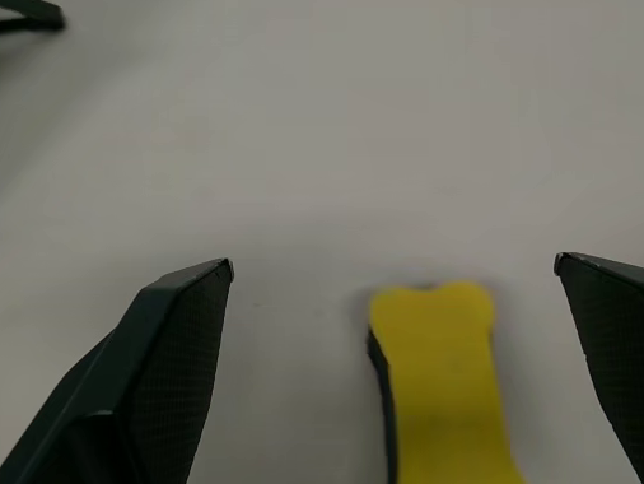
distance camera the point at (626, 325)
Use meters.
0.078 m.
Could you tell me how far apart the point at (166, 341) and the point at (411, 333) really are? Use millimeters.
81 mm.
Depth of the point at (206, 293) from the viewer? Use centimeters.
9.0 cm.
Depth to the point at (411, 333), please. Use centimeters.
13.7 cm.
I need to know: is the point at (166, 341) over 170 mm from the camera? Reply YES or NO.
NO.
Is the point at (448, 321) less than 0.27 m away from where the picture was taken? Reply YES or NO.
YES.
